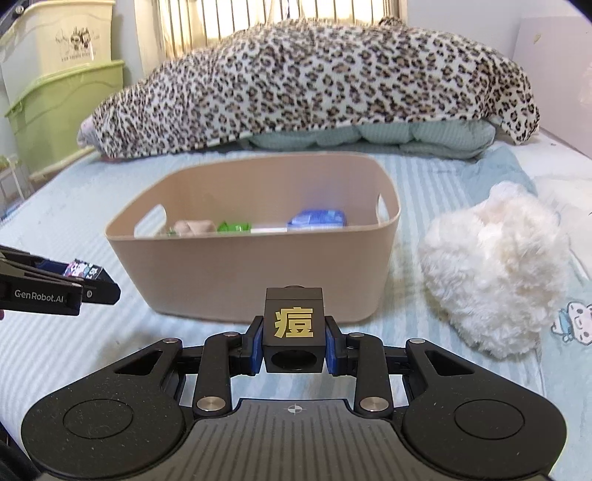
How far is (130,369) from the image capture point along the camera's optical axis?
0.072 m

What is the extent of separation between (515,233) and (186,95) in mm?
833

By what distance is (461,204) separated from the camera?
444 millimetres

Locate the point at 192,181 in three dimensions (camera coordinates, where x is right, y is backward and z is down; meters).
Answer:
(-0.153, -0.385, -0.118)

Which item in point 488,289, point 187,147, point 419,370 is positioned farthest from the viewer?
point 187,147

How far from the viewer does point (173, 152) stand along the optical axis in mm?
761

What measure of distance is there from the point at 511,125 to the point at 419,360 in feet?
2.589

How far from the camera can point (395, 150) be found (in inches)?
26.22

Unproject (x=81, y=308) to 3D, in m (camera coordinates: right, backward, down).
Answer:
(-0.301, -0.303, 0.069)

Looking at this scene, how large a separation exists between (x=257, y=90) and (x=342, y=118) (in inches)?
8.90

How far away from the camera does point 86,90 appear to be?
34.96 inches

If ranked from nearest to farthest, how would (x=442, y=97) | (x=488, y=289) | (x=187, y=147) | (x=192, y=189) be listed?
(x=488, y=289) < (x=192, y=189) < (x=442, y=97) < (x=187, y=147)

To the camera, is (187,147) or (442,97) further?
(187,147)

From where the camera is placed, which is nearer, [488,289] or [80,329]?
[488,289]

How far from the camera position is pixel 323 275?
22.1 centimetres

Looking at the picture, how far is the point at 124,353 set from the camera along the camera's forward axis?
0.252m

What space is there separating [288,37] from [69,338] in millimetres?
810

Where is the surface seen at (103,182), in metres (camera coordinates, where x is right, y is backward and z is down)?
(-0.590, -0.685, -0.239)

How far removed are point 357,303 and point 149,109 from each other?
2.884 ft

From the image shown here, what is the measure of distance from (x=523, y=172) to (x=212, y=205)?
66.0 cm

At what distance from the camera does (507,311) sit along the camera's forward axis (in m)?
0.183

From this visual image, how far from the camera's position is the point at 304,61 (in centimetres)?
54.6

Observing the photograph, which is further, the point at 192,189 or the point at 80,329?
the point at 192,189
